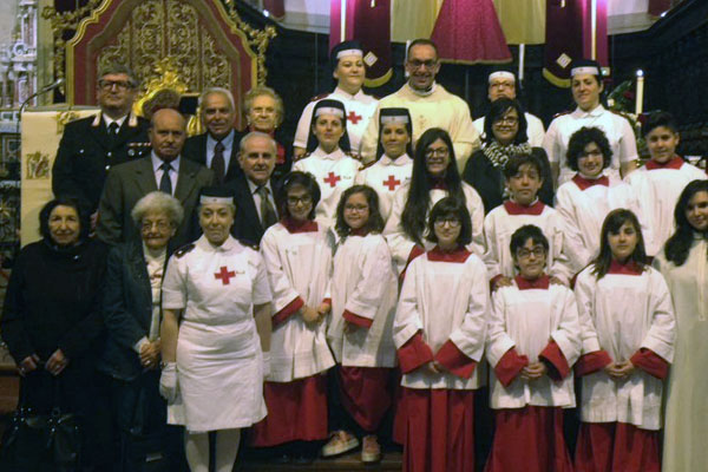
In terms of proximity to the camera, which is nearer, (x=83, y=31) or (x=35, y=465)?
(x=35, y=465)

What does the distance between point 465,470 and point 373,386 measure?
2.21 feet

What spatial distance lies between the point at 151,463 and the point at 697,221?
2.93m

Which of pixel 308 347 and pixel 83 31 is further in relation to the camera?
pixel 83 31

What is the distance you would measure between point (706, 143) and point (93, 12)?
4996mm

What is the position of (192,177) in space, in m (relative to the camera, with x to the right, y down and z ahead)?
(-0.86, -0.31, 5.05)

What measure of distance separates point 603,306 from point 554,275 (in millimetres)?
293

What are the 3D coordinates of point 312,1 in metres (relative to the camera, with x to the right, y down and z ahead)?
(-0.43, -2.41, 9.71)

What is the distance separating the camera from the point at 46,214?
4652 mm

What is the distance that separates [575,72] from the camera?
5918mm

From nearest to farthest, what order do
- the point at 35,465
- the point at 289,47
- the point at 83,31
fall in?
the point at 35,465
the point at 83,31
the point at 289,47

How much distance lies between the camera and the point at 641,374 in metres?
4.62

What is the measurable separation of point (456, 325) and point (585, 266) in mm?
801

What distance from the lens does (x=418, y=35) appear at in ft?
29.7

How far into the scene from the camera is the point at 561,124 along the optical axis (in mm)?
5824

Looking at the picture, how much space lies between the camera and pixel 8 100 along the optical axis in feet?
27.0

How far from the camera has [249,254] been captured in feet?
15.1

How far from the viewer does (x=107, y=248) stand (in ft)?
15.8

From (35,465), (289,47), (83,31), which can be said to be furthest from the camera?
(289,47)

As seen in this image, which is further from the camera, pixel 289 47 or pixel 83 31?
pixel 289 47

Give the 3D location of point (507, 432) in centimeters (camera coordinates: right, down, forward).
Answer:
(75, 96, 462)

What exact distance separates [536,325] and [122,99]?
2593 mm

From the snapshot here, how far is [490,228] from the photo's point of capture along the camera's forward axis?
16.3ft
